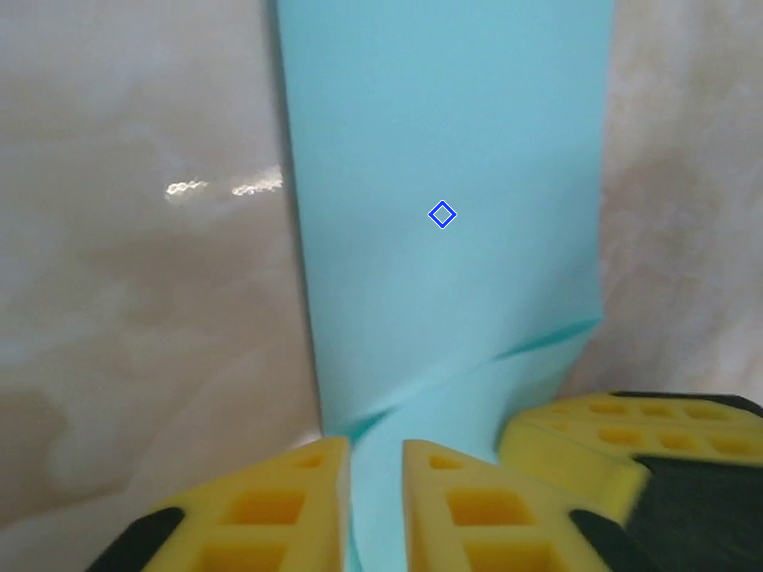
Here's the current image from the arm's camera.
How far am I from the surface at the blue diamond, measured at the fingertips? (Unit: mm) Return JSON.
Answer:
{"estimate_mm": 56}
